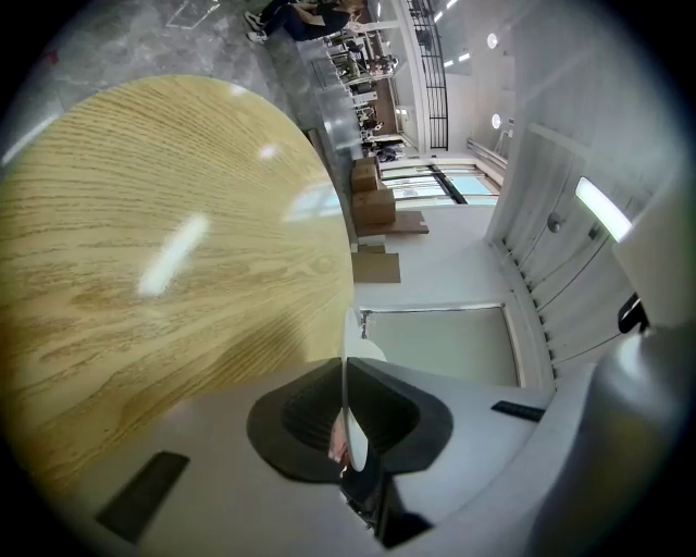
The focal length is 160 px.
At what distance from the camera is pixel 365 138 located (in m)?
5.553

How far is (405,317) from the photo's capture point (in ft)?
7.189

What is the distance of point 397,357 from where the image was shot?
1.936 meters

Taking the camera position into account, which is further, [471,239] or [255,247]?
[471,239]

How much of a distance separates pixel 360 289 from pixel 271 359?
233.8 cm

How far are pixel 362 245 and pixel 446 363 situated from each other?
2.263 m

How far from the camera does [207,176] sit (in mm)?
89

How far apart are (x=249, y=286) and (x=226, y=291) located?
24 mm

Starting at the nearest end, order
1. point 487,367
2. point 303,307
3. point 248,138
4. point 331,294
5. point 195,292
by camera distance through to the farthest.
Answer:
1. point 195,292
2. point 248,138
3. point 303,307
4. point 331,294
5. point 487,367

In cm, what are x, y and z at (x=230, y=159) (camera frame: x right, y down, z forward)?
(-9.8, -10.4, 10.5)

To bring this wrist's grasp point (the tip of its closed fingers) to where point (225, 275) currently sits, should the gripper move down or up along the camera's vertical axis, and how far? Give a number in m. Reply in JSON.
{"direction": "up", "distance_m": 0.057}

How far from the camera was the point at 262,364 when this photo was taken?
0.469 ft

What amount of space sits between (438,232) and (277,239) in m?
3.164

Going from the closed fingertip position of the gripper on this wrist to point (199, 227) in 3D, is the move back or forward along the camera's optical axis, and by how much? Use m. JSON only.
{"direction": "back", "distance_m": 0.020}

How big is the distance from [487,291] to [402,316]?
131.8 centimetres

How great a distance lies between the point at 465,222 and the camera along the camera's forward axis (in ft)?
8.627

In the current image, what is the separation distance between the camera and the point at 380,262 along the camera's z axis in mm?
2601

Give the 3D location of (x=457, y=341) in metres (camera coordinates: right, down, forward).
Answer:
(1.472, 0.800, 1.827)

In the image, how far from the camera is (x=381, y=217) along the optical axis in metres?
2.612

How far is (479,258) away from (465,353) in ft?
4.915

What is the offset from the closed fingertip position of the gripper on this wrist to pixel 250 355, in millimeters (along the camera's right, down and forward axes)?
(-93, 15, 21)

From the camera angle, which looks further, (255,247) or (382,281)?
(382,281)

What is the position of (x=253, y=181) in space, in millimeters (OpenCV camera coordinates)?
(-89, -97, 135)

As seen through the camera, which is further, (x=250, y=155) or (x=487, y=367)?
(x=487, y=367)

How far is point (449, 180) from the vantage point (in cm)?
408.7

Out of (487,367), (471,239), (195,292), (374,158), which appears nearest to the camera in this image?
(195,292)

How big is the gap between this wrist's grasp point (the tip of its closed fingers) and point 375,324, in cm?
225.0
